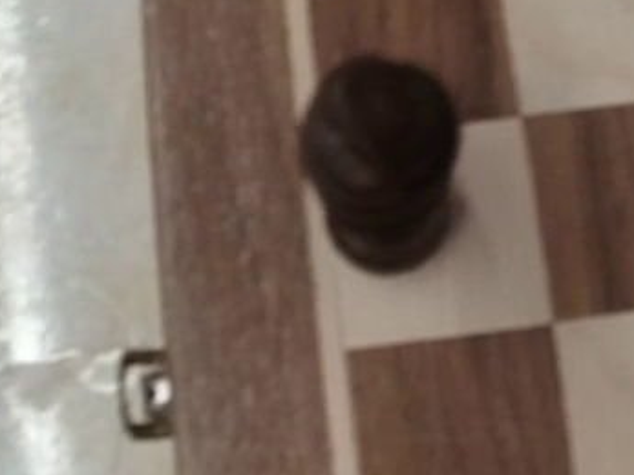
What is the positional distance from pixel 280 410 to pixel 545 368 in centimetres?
3.8

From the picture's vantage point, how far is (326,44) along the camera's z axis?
0.458ft

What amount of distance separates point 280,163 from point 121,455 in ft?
0.19

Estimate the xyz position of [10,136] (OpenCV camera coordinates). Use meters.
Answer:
(-0.057, -0.019, 0.169)

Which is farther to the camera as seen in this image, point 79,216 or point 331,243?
point 79,216

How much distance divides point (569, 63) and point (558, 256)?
0.03 meters

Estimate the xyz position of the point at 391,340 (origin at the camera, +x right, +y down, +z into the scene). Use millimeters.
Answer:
(11, 15, 130)

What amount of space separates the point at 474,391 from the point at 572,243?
0.03 metres

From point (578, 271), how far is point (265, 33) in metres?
0.06

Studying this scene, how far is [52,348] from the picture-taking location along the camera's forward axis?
0.527 ft

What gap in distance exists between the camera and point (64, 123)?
0.551ft

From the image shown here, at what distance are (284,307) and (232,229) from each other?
0.01 metres

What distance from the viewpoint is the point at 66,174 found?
6.54 inches

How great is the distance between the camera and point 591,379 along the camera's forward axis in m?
0.13

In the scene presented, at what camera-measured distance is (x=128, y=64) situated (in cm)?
16.9

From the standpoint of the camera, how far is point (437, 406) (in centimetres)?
12.8

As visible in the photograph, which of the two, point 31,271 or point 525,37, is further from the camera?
point 31,271

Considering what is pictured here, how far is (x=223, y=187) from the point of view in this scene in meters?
0.14

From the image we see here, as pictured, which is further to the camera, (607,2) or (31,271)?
(31,271)

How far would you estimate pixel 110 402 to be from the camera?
15.8 cm

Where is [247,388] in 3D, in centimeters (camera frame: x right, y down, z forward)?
(-1.0, 2.1, 13.2)
